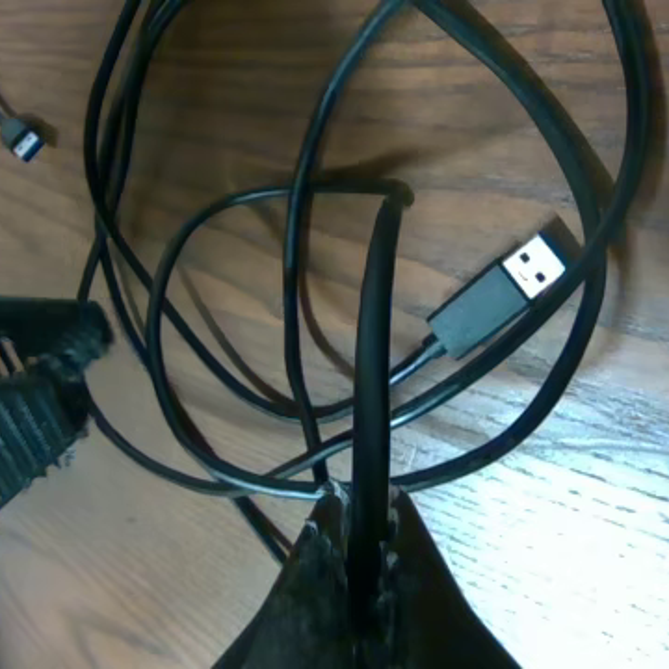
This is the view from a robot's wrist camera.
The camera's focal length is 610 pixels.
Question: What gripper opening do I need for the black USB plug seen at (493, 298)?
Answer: 1.4 centimeters.

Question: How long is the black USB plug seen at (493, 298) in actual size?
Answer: 3.9 centimeters.

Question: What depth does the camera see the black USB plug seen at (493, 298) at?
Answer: 15.5 centimeters.

